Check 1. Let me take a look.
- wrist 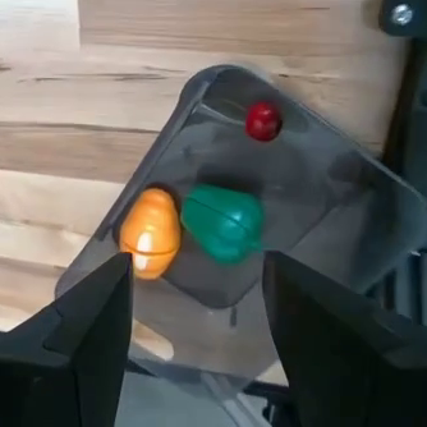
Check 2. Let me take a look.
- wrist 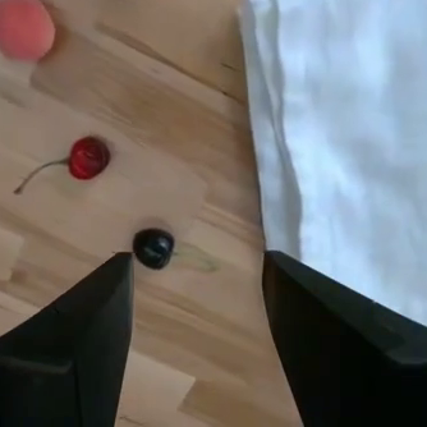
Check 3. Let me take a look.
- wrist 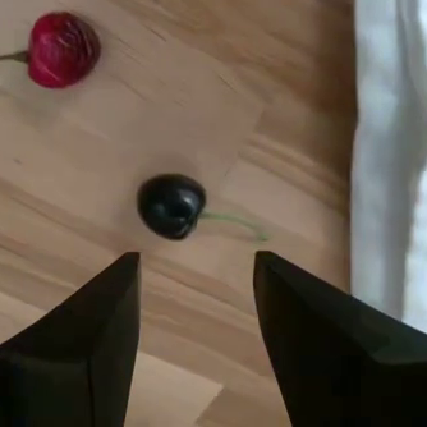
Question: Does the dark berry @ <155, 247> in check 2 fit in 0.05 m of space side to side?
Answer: yes

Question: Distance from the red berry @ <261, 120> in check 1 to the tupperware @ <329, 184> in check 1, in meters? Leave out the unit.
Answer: 0.07

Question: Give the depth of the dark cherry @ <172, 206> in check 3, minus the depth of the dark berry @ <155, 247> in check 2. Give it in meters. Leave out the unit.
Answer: -0.09

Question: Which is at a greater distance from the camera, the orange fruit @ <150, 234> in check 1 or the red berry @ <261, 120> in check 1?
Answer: orange fruit

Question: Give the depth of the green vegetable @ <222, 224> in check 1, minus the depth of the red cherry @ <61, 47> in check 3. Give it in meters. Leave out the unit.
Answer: 0.14

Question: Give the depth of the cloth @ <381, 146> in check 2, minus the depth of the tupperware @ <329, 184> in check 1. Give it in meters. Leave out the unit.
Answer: -0.07

